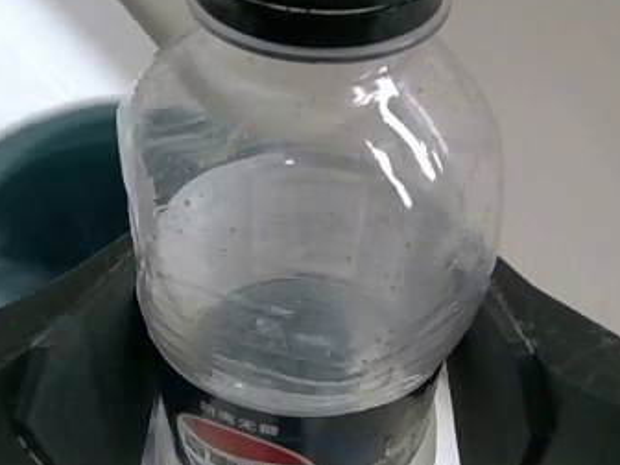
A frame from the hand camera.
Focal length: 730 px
Q: From the viewpoint of this shot, is the point at (71,434) under 7 cm away?
[a] Yes
[b] No
A: b
Q: i need the depth for the point at (194,417)
[a] 4 cm
[b] 7 cm
[c] 11 cm
[d] 17 cm
A: c
Q: ok so the point at (85,421) and the point at (595,211), which one is further away from the camera in this shot
[a] the point at (595,211)
[b] the point at (85,421)
A: a
Q: In the actual world, the point at (85,421) is how far from the point at (159,214)?
[a] 3 cm
[b] 4 cm
A: a
Q: the depth at the point at (159,214)?
[a] 5 cm
[b] 9 cm
A: b
Q: What's the depth to the point at (338,432)?
[a] 16 cm
[b] 10 cm
[c] 24 cm
A: b
